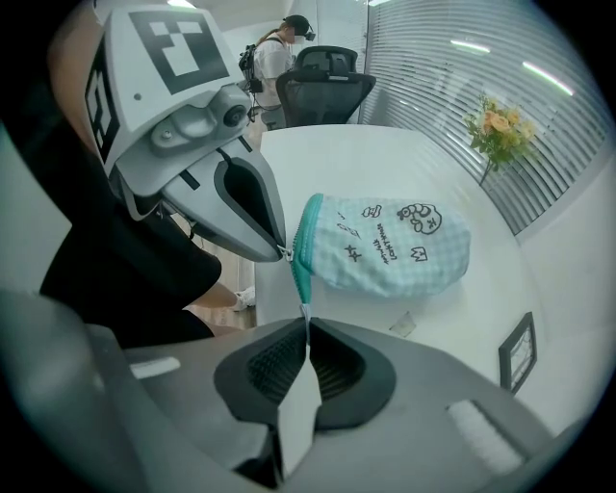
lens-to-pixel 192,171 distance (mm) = 70
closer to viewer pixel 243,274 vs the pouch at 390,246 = pouch at 390,246
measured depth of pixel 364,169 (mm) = 270
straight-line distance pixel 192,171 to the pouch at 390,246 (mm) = 179
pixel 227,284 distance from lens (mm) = 996
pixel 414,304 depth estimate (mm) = 146
